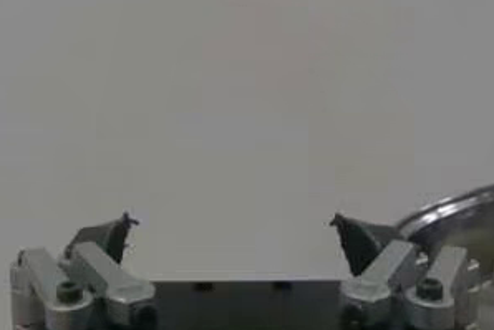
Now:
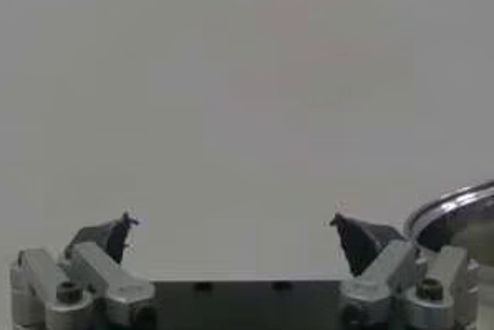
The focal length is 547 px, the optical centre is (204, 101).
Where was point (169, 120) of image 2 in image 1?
[154, 130]
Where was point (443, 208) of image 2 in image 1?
[424, 219]
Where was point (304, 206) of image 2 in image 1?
[288, 215]
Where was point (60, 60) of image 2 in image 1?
[43, 71]
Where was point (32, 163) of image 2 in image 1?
[15, 175]
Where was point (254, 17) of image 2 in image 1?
[238, 27]
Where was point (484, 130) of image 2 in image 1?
[466, 138]
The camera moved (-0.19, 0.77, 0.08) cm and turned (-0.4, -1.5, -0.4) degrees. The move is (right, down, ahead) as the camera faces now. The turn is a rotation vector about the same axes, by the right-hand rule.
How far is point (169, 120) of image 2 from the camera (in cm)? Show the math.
Same point in image 1: (154, 130)
Lens distortion: small
With the camera's turn undone = (154, 130) rotated by (0.4, 1.5, 0.4) degrees = (168, 126)
Disparity in y = 126 - 120 = 6 px, too small to triangulate
Depth by eye ~ 64.3 cm
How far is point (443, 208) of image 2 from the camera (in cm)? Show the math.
Same point in image 1: (424, 219)
Lens distortion: small
With the camera's turn undone = (424, 219) rotated by (0.4, 1.5, 0.4) degrees = (440, 218)
Disparity in y = 218 - 208 = 10 px
Pixels from centre = 218 - 101 = 117 px
Depth = (focal length * move down - pixels from centre * move ahead) / disparity = (547 * 0.77 - 117 * 0.08) / 10 = (421.19 - 9.36) / 10 = 411.83 / 10 = 41.2 cm
